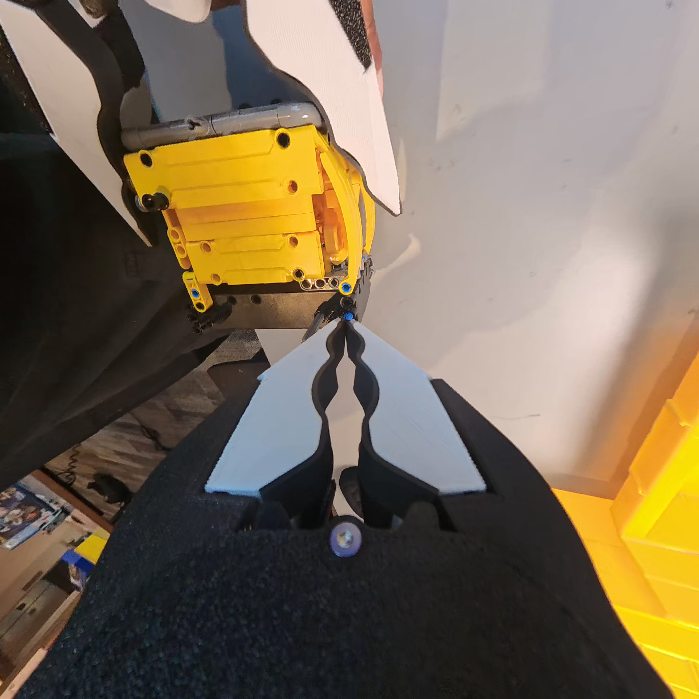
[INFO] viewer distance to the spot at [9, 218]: 190 mm
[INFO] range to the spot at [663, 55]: 136 mm
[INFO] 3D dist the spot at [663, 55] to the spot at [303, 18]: 169 mm
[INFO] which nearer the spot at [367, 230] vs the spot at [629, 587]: The spot at [367, 230]
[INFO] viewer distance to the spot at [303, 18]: 90 mm
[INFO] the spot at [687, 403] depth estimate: 182 mm
